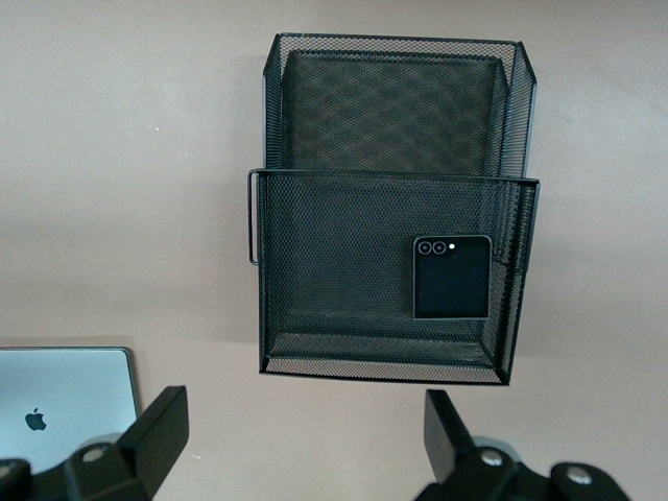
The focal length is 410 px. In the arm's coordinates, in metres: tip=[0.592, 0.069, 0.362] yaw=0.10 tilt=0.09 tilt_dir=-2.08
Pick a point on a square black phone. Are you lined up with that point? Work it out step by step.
Square black phone: pixel (451, 263)
Spot straight below the gripper: (340, 244)
Error right in the image: about 0.109 m
Error up in the image: about 0.006 m (measured in the arm's xy plane; from this camera angle, the point appears below the landing spot)
Image right, in the arm's axes = (cos(yaw), sin(yaw)) = (cos(0.10), sin(0.10)) = (0.995, 0.100)
Image up, in the arm's axes = (-sin(yaw), cos(yaw)) = (-0.100, 0.995)
Move = error right * image right + error up * image up = 0.109 * (0.995, 0.100) + 0.006 * (-0.100, 0.995) = (0.108, 0.017) m
Goal = tip + move = (0.592, 0.069) + (0.108, 0.017) = (0.700, 0.086) m
Length of the move = sqrt(0.108^2 + 0.017^2) = 0.109 m
Lined up (within 0.02 m)? 0.109 >= 0.02, so no
